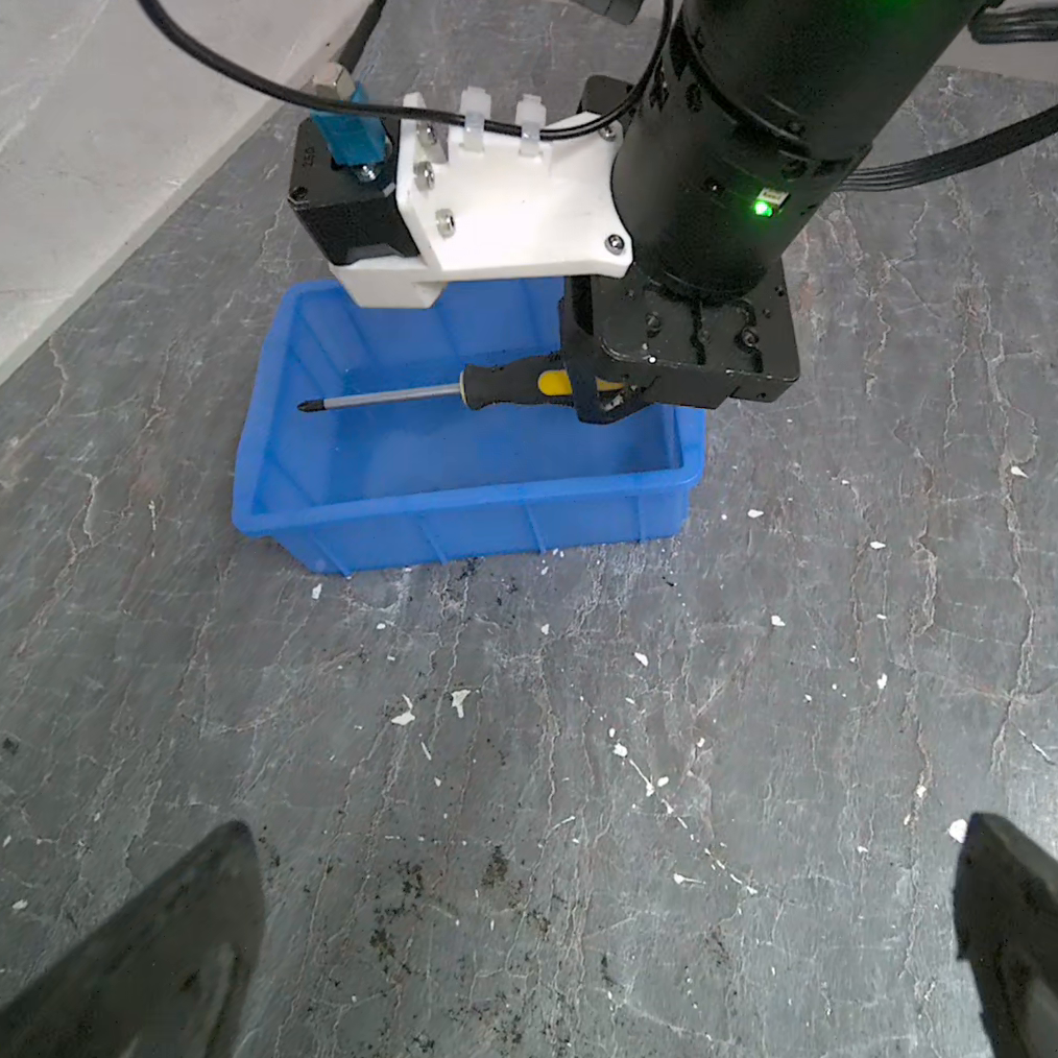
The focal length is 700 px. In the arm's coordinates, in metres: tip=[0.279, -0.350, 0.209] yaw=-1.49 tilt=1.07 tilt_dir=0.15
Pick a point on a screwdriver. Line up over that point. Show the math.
Screwdriver: pixel (530, 381)
Spot straight below the gripper: (670, 944)
Offset right in the picture ~ -0.038 m
Offset up in the picture ~ 0.164 m
Picture right, in the arm's axes = (cos(yaw), sin(yaw)) = (cos(-1.49), sin(-1.49)) = (0.081, -0.997)
Picture up, in the arm's axes = (-sin(yaw), cos(yaw)) = (0.997, 0.081)
Move = offset right * picture right + offset up * picture up = -0.038 * (0.081, -0.997) + 0.164 * (0.997, 0.081) = (0.160, 0.051) m
New position = tip + move = (0.279, -0.350) + (0.160, 0.051) = (0.439, -0.299) m
Distance to move = sqrt(0.160**2 + 0.051**2) = 0.168 m
Already lined up (within 0.02 m)? 0.168 >= 0.02, so no
